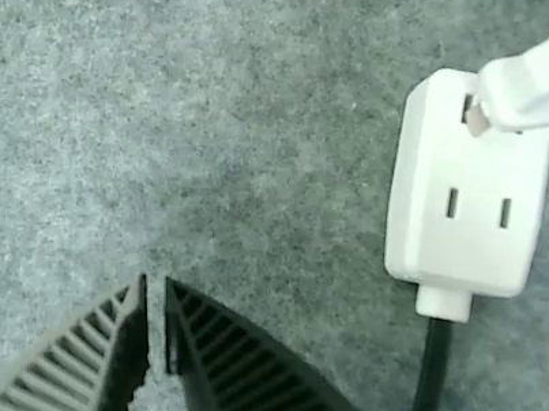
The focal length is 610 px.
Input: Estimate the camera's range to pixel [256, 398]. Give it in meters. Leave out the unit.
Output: 0.092
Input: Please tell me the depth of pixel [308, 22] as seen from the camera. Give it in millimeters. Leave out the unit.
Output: 165
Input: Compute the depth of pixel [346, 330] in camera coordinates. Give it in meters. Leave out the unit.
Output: 0.156
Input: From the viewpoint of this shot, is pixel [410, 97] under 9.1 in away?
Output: yep
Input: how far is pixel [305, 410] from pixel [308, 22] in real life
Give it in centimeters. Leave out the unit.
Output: 10.9
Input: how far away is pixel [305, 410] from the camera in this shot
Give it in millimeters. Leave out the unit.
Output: 89
